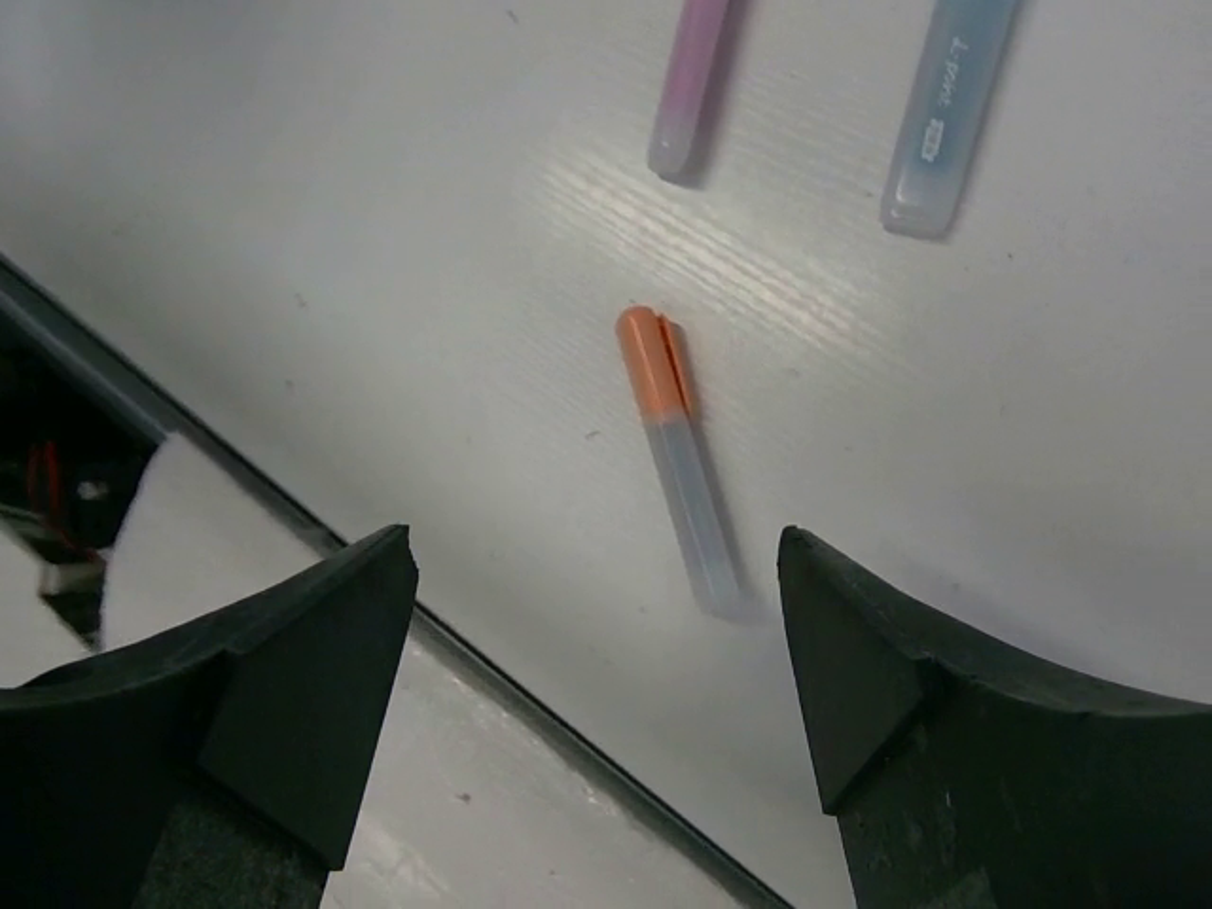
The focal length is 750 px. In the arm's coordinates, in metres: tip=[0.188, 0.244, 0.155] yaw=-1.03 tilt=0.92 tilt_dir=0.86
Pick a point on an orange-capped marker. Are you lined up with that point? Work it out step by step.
Orange-capped marker: pixel (678, 455)
Going straight down, the gripper lands at: (751, 497)
Offset right in the image ~ -0.023 m
Offset up in the image ~ 0.015 m
Image right, in the arm's axes = (cos(yaw), sin(yaw)) = (cos(-1.03), sin(-1.03)) = (0.515, -0.857)
Image up, in the arm's axes = (-sin(yaw), cos(yaw)) = (0.857, 0.515)
Move = offset right * image right + offset up * image up = -0.023 * (0.515, -0.857) + 0.015 * (0.857, 0.515) = (0.001, 0.027) m
New position = tip + move = (0.188, 0.244) + (0.001, 0.027) = (0.189, 0.271) m
Length of the move = sqrt(0.001**2 + 0.027**2) = 0.027 m
Lined up (within 0.02 m)? 0.027 >= 0.02, so no
